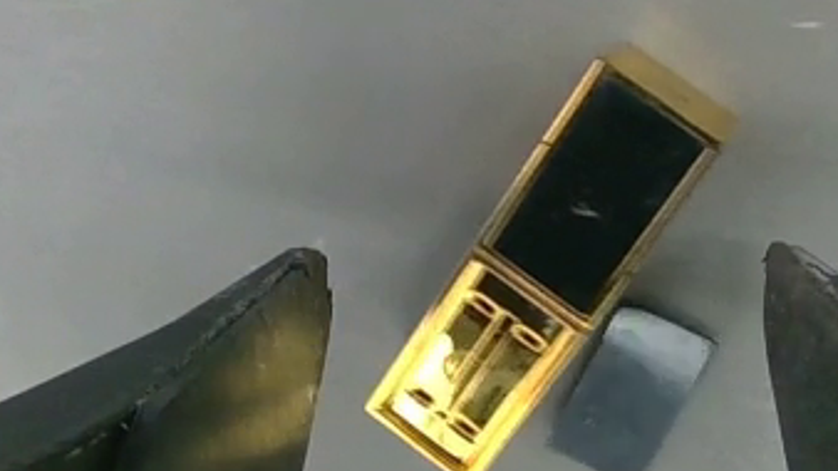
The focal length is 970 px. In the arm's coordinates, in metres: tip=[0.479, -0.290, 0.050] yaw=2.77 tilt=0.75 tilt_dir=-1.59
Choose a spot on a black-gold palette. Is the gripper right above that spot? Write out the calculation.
Black-gold palette: pixel (561, 259)
Going straight down, the gripper lands at: (560, 256)
Error right in the image ≈ 0.000 m
Error up in the image ≈ -0.001 m
Image right, in the arm's axes = (cos(yaw), sin(yaw)) = (cos(2.77), sin(2.77)) = (-0.932, 0.363)
Image up, in the arm's axes = (-sin(yaw), cos(yaw)) = (-0.363, -0.932)
Move = error right × image right + error up × image up = 0.000 × (-0.932, 0.363) + (-0.001) × (-0.363, -0.932) = (0.000, 0.001) m
Goal = tip + move = (0.479, -0.290) + (0.000, 0.001) = (0.479, -0.289) m
Length of the move = √(0.000² + 0.001²) = 0.001 m
Lined up (within 0.02 m)? 0.001 < 0.02, so yes
